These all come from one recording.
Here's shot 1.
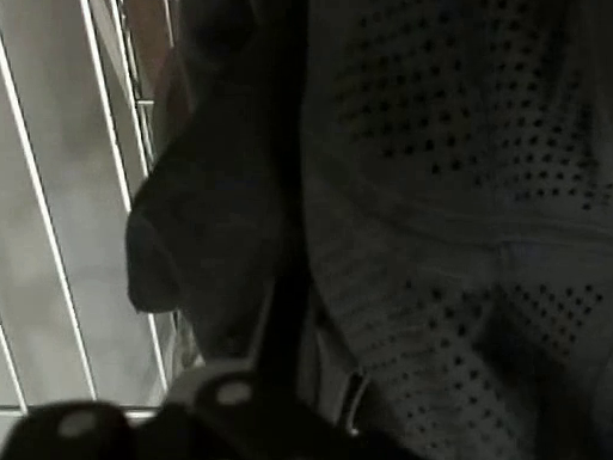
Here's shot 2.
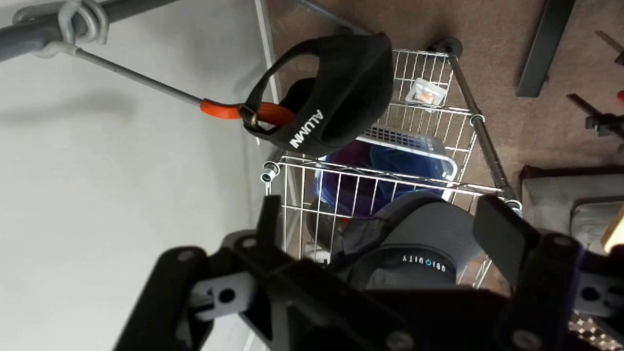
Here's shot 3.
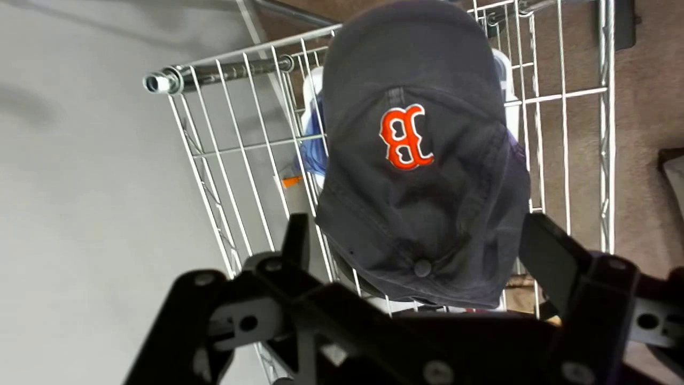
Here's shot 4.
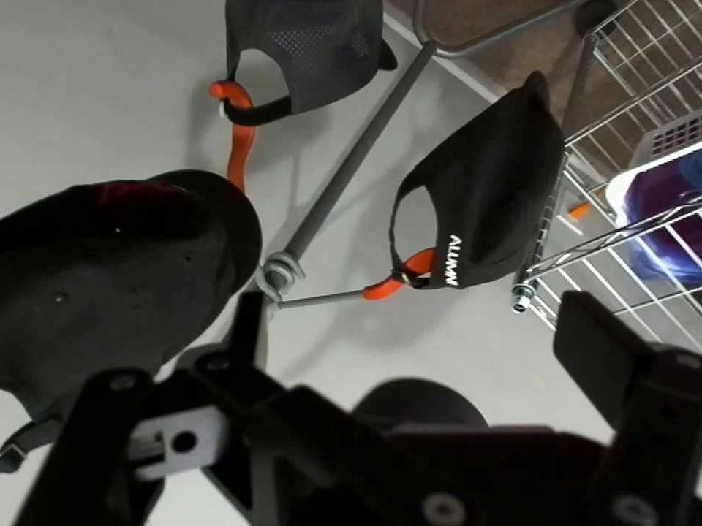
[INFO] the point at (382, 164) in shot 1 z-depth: 7.0 inches.
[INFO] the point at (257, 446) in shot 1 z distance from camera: 4.1 inches.
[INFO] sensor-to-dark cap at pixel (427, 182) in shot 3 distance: 11.7 inches.
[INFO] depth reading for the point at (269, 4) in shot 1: 8.6 inches.
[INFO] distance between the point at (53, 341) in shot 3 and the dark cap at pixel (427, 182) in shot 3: 22.1 inches.
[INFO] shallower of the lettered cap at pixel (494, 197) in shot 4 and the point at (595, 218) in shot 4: The lettered cap at pixel (494, 197) in shot 4.
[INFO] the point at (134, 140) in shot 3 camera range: 28.6 inches.
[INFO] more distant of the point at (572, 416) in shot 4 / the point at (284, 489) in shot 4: The point at (572, 416) in shot 4.
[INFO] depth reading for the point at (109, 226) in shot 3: 25.4 inches.
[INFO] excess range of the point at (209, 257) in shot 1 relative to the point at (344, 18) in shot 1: 1.6 inches.
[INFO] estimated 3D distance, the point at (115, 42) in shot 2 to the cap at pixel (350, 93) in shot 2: 20.9 inches.
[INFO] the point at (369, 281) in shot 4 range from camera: 38.9 inches.
